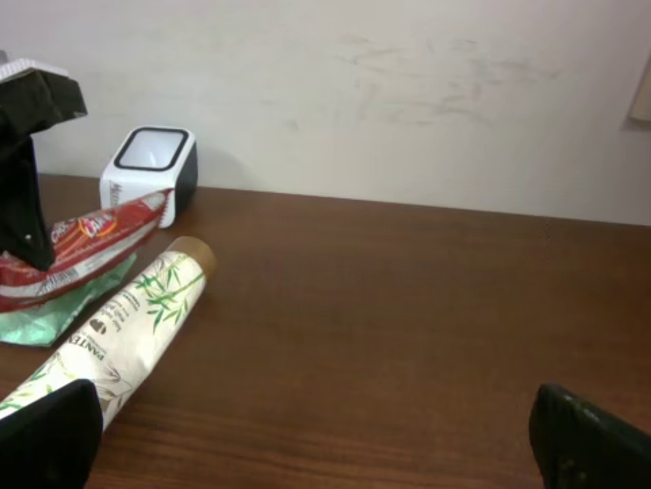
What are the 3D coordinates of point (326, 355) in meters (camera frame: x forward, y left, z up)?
(0.353, 0.000, -0.088)

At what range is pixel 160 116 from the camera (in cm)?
59.9

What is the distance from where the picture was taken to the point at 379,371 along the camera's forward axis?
0.34 meters

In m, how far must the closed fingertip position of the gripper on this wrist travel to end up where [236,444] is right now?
0.21

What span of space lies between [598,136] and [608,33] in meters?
0.12

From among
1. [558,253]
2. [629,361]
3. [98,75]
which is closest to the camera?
[629,361]

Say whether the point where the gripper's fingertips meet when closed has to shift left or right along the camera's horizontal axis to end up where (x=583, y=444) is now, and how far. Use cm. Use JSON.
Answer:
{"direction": "right", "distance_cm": 4.8}

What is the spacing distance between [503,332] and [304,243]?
23.1 centimetres

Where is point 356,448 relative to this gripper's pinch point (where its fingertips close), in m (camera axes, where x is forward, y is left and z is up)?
(0.185, -0.022, -0.095)

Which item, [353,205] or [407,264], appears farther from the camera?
[353,205]

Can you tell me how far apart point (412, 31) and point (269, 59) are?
0.18 metres

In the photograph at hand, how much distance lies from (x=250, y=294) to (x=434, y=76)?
13.95 inches

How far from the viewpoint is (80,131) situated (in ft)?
2.02

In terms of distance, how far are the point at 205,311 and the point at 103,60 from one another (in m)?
0.40

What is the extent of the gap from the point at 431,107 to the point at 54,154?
1.785 ft

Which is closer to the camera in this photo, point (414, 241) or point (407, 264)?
point (407, 264)

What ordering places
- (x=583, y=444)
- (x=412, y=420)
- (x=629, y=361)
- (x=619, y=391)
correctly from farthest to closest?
(x=629, y=361) → (x=619, y=391) → (x=412, y=420) → (x=583, y=444)

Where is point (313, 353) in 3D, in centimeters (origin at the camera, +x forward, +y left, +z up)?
(35.3, 0.9, -8.7)

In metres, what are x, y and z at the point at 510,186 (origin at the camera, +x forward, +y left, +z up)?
(0.609, -0.254, 0.079)

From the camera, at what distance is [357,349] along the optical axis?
1.186 ft

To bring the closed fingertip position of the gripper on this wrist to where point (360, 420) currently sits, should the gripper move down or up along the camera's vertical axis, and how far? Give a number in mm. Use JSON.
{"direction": "down", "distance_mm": 85}

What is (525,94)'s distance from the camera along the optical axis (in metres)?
0.55

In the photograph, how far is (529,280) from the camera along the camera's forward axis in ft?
1.55

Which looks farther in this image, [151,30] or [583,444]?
[151,30]

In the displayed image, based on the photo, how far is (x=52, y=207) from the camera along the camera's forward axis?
55.0cm

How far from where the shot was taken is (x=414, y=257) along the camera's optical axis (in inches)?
19.70

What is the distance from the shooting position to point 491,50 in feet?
1.74
